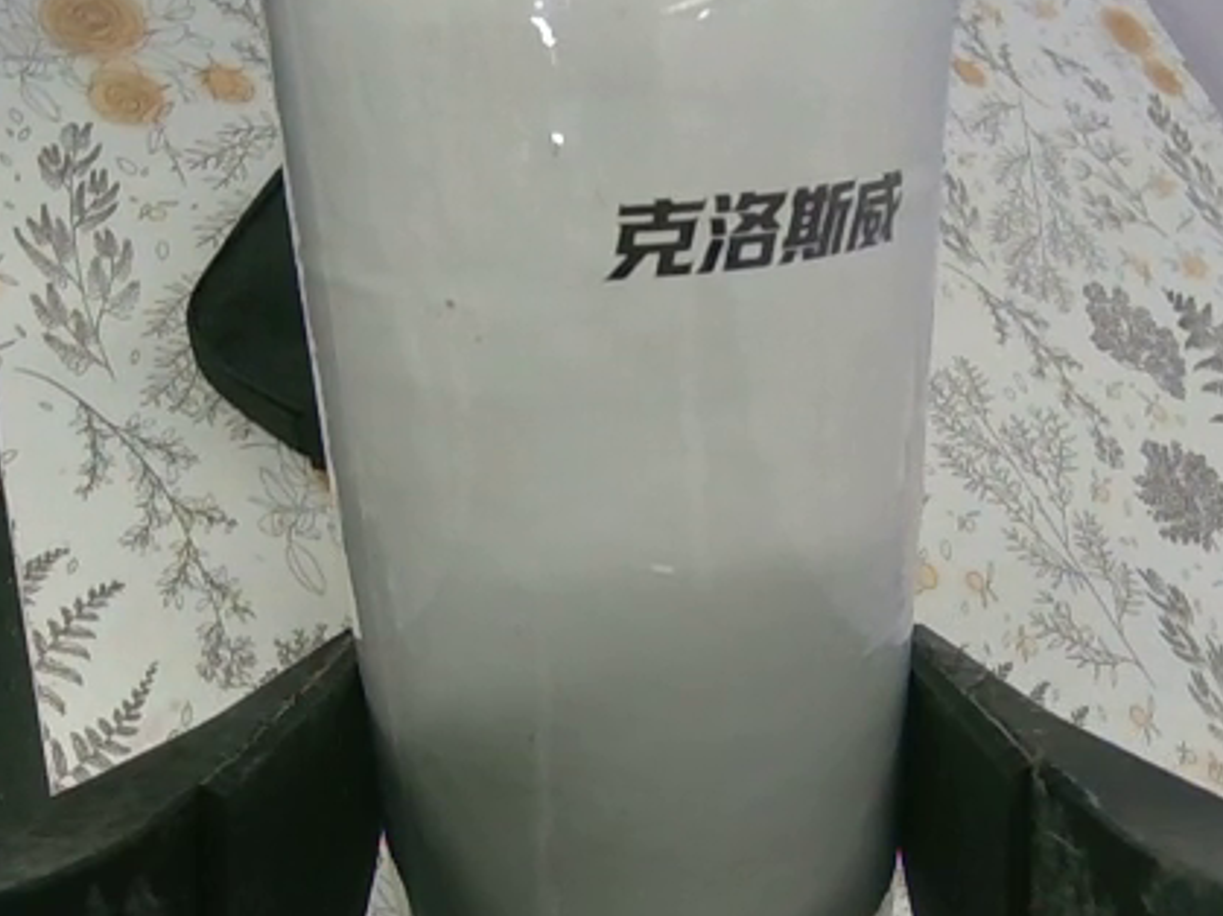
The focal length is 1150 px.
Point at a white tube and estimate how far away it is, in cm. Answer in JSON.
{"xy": [611, 45], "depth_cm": 7.9}
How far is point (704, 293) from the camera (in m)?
0.087
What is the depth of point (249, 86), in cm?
46.0
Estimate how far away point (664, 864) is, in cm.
10.6
